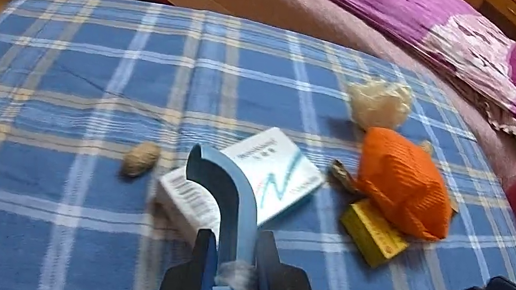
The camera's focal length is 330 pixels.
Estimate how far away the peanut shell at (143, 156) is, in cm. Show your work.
True span: about 2.7 cm
Opposite edges: (120, 171), (160, 147)
Span in the image = sqrt((160 - 120)^2 + (171 - 147)^2) = 47 px
Distance = focal length * true span / span in the image = 330 * 2.7 / 47 = 19.0 cm
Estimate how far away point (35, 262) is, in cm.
13.5
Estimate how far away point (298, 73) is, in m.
0.31
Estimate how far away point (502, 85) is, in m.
0.60
